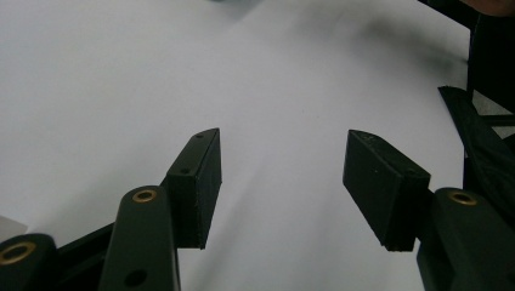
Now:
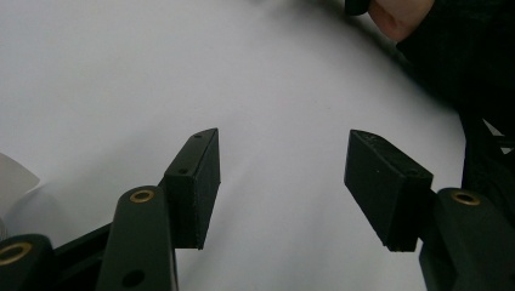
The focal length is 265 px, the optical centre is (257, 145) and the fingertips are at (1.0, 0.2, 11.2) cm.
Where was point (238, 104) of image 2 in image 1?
[234, 115]
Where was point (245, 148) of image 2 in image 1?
[244, 157]
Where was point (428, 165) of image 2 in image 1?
[426, 165]
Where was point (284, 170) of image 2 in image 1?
[285, 175]
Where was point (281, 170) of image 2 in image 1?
[281, 176]
